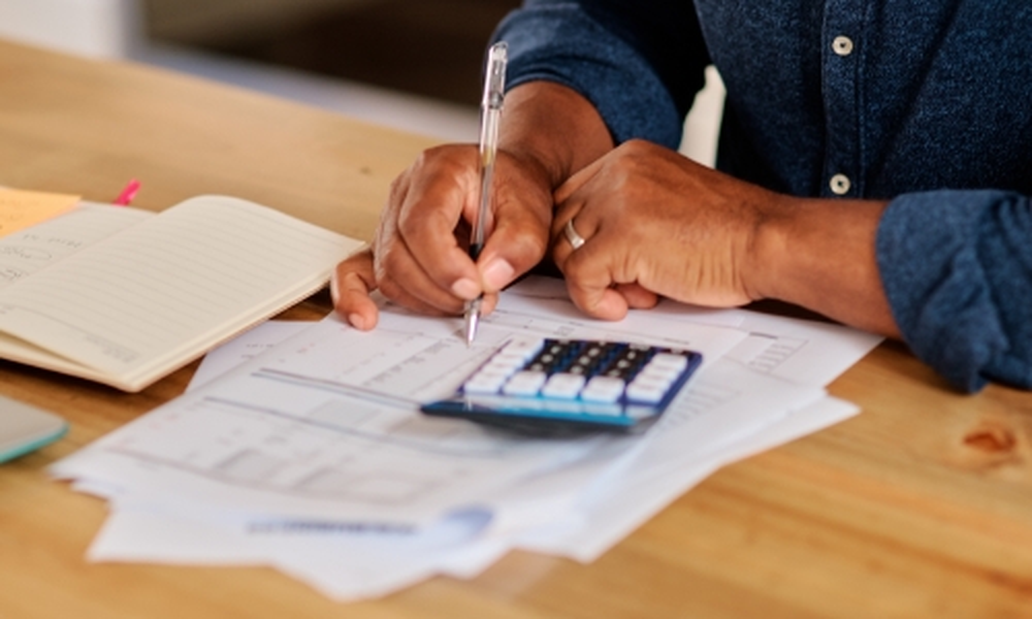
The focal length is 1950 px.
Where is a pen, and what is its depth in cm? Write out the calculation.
Location: (486, 164)
Edges: (467, 345), (498, 44)
Apparent size = √((498 − 467)² + (345 − 44)²) = 303 px
True size ≈ 14.9 cm
Distance = focal length × true size ÷ apparent size = 1950 × 14.9 ÷ 303 = 95.9 cm
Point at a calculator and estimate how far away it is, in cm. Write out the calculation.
Location: (570, 386)
Edges: (422, 407), (690, 376)
Apparent size = √((690 − 422)² + (407 − 376)²) = 270 px
True size ≈ 11.7 cm
Distance = focal length × true size ÷ apparent size = 1950 × 11.7 ÷ 270 = 84.5 cm
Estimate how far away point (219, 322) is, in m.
0.92
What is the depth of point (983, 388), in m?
0.91
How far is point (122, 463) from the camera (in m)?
0.81
